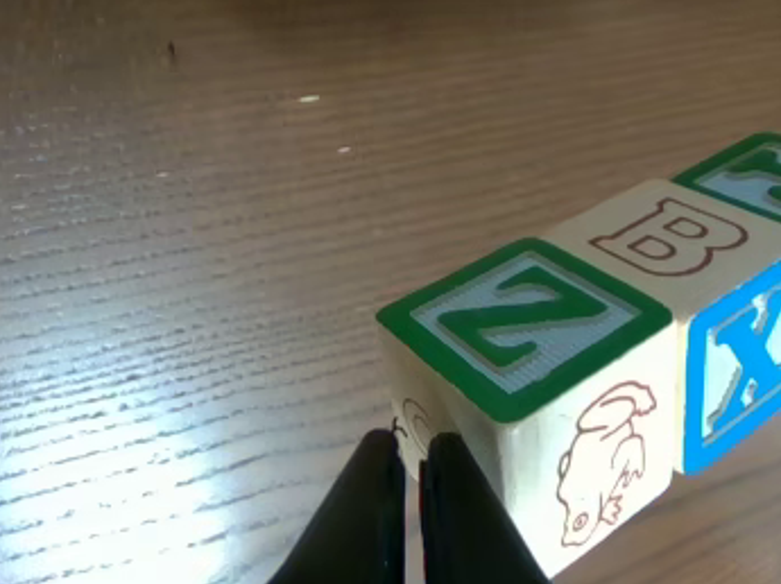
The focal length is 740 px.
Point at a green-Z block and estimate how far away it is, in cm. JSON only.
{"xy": [528, 320], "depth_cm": 9.5}
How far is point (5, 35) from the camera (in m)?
0.169
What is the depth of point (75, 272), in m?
0.185
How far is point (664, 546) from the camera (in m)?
0.305
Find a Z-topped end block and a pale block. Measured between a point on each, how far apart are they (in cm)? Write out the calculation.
Z-topped end block: pixel (603, 351), depth ≈ 8.8 cm
Pale block: pixel (705, 254), depth ≈ 10.4 cm
Offset in the image plane ≈ 2.1 cm
Depth offset = 10.4 - 8.8 = 1.6 cm
Straight-line distance = sqrt(offset in the image plane^2 + depth offset^2) = sqrt(2.1^2 + 1.6^2) = 2.6 cm
